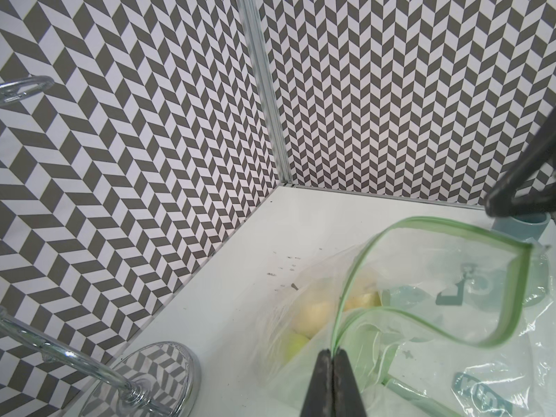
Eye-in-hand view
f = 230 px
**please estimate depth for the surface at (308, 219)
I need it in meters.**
0.572 m

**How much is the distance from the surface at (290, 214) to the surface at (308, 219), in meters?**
0.051 m

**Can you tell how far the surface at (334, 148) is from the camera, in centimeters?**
67.2 cm

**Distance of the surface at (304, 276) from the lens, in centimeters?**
44.0 cm

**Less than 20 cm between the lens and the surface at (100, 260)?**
nope

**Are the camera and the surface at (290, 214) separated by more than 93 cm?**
nope

